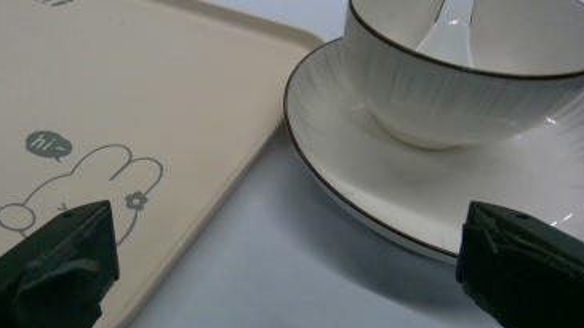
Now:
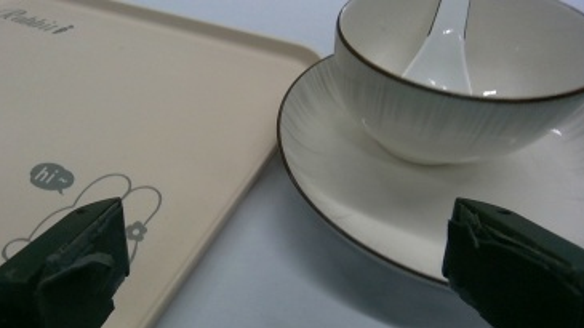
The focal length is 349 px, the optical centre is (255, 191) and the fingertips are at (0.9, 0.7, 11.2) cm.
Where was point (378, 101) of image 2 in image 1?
[388, 77]
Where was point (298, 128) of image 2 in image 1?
[303, 108]
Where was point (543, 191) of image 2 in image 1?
[540, 178]
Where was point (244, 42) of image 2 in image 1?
[247, 25]
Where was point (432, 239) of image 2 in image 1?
[438, 219]
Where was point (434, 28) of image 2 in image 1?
[441, 17]
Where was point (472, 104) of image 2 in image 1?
[483, 80]
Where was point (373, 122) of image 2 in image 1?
[381, 101]
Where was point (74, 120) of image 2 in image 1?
[73, 91]
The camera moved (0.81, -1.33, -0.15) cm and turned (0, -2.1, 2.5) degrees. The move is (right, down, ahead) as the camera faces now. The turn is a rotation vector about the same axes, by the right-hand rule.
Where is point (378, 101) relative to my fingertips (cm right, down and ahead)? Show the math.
Match in image 1: (388, 77)
Lens distortion: small
Without the rotation = (388, 77) rotated by (0, 2.1, -2.5) degrees = (398, 69)
Parallax in y = 69 - 101 = -32 px
Pixels from centre = 69 - 191 = -122 px
Depth = (focal length · move down - pixels from centre · move ahead) / parallax = (349 · (-1.33) - (-122) · (-0.15)) / (-32) = (-464.17 - 18.3) / (-32) = -482.47 / (-32) = 15.1 cm
Right of the camera = (x - centre x) · depth / focal length = (378 - 255) · 15.1 / 349 = 5.3 cm
Down from the camera = (y - centre y) · depth / focal length = (101 - 191) · 15.1 / 349 = -3.9 cm
From the fingertips = (right, down, depth) - fingertips = (5.3, -3.9, 15.1) - (0.9, 0.7, 11.2) = (4.4, -4.6, 3.9) cm
Between the fingers? no
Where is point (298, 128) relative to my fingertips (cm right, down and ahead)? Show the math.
Match in image 1: (303, 108)
Lens distortion: small
Without the rotation = (303, 108) rotated by (0, 2.1, -2.5) degrees = (312, 105)
Parallax in y = 105 - 128 = -23 px
Pixels from centre = 105 - 191 = -86 px
Depth = (focal length · move down - pixels from centre · move ahead) / parallax = (349 · (-1.33) - (-86) · (-0.15)) / (-23) = (-464.17 - 12.9) / (-23) = -477.07 / (-23) = 20.7 cm
Right of the camera = (x - centre x) · depth / focal length = (298 - 255) · 20.7 / 349 = 2.6 cm
Down from the camera = (y - centre y) · depth / focal length = (128 - 191) · 20.7 / 349 = -3.7 cm
From the fingertips = (right, down, depth) - fingertips = (2.6, -3.7, 20.7) - (0.9, 0.7, 11.2) = (1.7, -4.4, 9.5) cm
Between the fingers? no
